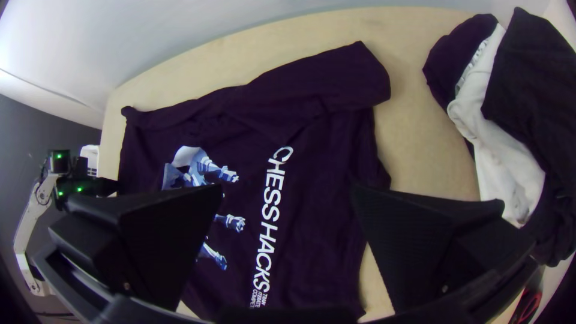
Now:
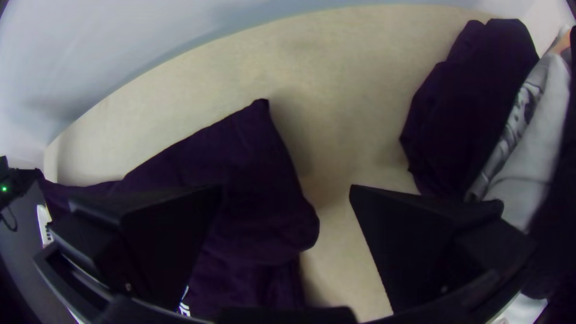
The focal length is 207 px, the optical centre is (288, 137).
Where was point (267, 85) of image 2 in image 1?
[356, 39]
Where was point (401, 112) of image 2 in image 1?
[424, 59]
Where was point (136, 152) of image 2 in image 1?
[258, 68]
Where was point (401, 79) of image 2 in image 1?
[424, 44]
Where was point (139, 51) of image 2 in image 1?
[257, 12]
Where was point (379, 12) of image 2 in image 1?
[415, 11]
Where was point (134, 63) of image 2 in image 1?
[249, 19]
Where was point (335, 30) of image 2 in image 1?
[391, 18]
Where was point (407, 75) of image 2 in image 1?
[427, 43]
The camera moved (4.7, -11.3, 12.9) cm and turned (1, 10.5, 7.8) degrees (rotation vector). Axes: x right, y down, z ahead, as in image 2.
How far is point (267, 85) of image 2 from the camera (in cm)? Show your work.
Same point in image 1: (356, 39)
Lens distortion: too large to triangulate
Depth by eye ~ 16.7 cm
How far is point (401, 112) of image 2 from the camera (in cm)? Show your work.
Same point in image 1: (424, 59)
Lens distortion: too large to triangulate
Depth by eye ~ 14.2 cm
